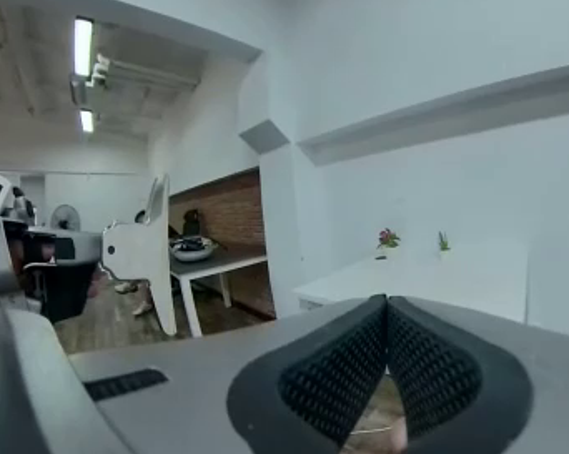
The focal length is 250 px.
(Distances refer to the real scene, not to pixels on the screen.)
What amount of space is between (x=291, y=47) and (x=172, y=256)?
202.4 cm

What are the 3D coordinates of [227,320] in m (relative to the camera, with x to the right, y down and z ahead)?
(-0.697, 1.082, 3.126)

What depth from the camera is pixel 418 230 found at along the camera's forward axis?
47.73 inches

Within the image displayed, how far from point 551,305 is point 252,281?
8.800ft

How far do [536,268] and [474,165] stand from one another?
0.576 m

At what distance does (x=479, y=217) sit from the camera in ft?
3.062

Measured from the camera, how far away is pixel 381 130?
1.294 m

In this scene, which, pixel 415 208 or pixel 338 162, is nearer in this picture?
pixel 415 208

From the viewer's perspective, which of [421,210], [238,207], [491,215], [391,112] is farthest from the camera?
[238,207]

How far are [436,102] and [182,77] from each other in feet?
12.040

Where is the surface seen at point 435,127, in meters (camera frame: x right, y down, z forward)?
(0.735, -0.494, 1.032)

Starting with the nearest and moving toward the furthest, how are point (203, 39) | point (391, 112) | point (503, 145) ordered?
point (503, 145) < point (391, 112) < point (203, 39)

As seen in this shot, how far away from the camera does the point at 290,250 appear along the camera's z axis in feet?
6.022

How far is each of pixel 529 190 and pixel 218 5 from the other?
2151mm

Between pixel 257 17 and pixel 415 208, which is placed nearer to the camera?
pixel 415 208

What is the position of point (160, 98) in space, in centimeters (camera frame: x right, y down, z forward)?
(-251.2, -225.2, 457.2)

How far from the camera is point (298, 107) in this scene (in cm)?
160.6

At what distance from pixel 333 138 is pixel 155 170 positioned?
5.510 m

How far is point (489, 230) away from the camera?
2.971ft

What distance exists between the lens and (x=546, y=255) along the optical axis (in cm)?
71.0

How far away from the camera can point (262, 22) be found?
1.536 metres

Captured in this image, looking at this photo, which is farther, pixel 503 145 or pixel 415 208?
pixel 415 208

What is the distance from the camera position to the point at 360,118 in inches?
47.77
